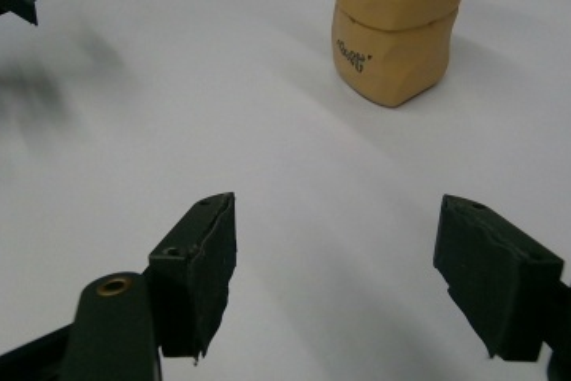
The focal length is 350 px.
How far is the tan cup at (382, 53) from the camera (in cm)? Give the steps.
True span: about 7.5 cm
Edge pixels: (333, 53), (448, 53)
Span in pixels = 448 - 333 = 115 px
Depth = focal length * true span / span in pixels = 350 * 7.5 / 115 = 22.8 cm
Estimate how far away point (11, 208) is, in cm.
24.8
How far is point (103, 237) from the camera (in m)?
0.219
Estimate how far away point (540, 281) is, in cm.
6.7
